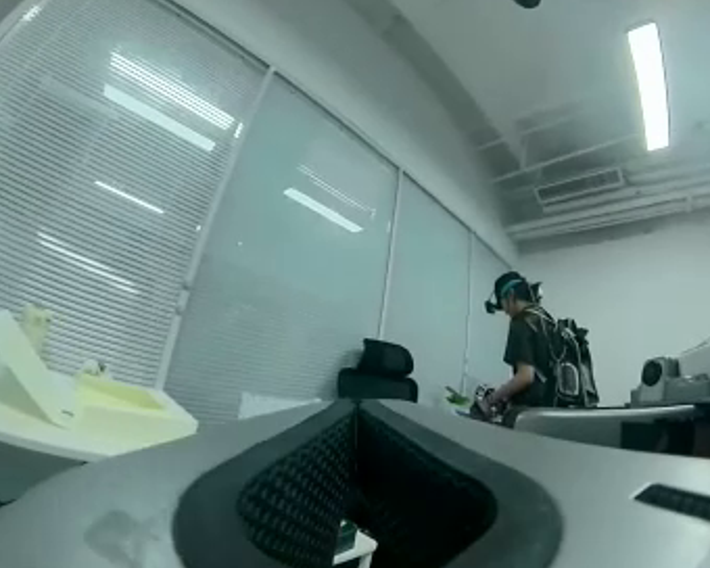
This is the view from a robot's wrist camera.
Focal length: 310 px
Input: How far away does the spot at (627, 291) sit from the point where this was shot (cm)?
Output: 272.3 cm
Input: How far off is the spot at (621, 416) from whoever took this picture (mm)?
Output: 115 mm
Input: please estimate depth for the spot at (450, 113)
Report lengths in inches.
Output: 111.8 in
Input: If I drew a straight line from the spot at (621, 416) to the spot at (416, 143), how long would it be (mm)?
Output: 2555 mm
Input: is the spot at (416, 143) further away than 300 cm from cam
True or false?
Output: false
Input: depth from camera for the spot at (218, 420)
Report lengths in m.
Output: 1.164 m
